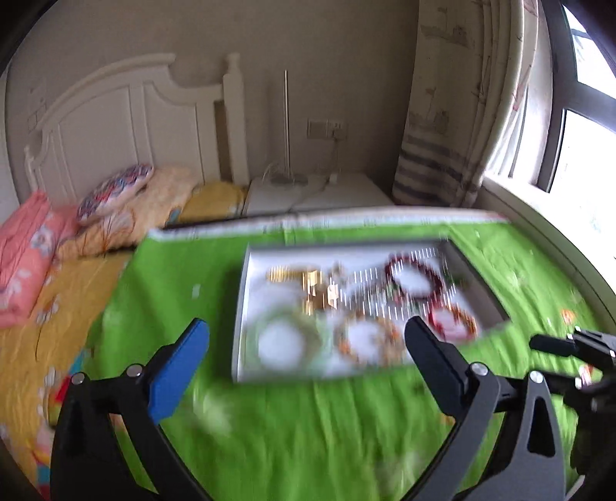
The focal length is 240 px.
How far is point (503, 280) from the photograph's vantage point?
275mm

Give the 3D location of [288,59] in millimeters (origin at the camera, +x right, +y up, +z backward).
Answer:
(-71, 765, -705)

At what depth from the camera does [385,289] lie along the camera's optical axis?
0.860 feet

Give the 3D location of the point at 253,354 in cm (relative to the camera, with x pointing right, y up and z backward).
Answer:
(-4.7, -8.7, -18.9)

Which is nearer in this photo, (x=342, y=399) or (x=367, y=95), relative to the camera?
(x=342, y=399)

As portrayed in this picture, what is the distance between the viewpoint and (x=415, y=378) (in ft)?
0.588

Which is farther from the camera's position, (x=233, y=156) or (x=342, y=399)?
(x=233, y=156)

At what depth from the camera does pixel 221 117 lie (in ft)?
2.640

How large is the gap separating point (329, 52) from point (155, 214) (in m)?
0.889

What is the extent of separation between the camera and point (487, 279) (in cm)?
27.8

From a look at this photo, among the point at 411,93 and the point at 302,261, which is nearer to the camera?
the point at 302,261

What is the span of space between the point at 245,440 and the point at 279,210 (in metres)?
0.662

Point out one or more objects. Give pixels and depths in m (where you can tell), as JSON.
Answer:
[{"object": "white nightstand", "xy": [320, 193], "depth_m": 0.840}, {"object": "dark red bead bracelet", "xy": [414, 280]}, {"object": "white headboard", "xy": [116, 123]}, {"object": "window", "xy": [585, 135]}, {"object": "grey-rimmed white tray", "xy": [240, 308], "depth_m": 0.212}, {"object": "beaded bracelet", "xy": [368, 341]}]

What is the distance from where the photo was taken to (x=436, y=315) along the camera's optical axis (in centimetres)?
23.0

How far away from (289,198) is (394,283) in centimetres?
60.7

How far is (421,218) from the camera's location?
41.5 cm

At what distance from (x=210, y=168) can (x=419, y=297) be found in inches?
37.79

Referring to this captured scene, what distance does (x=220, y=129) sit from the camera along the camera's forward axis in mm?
835
